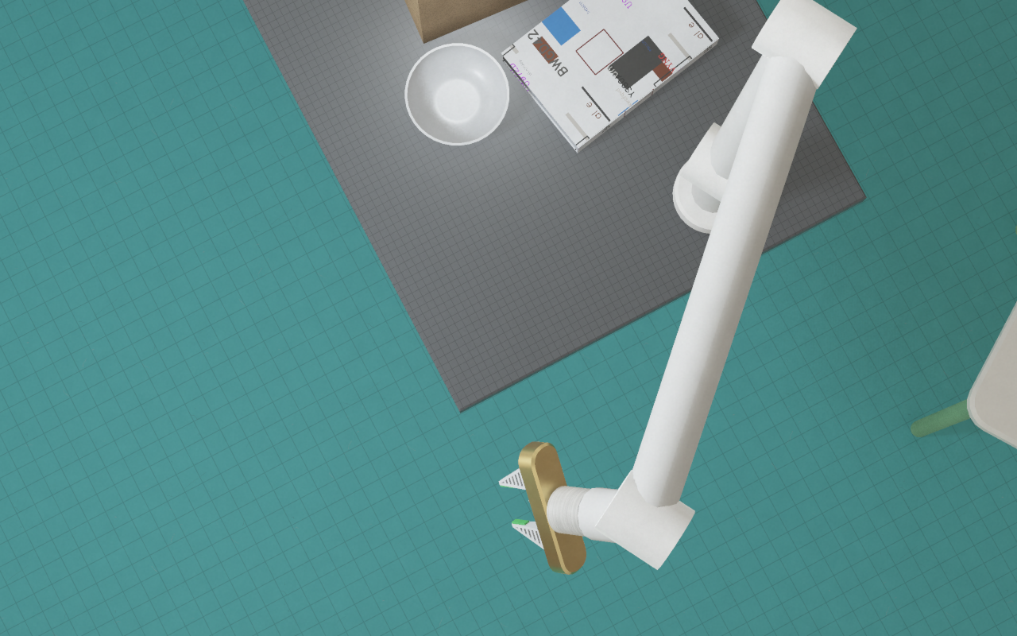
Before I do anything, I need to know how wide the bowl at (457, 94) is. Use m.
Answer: 0.13 metres.
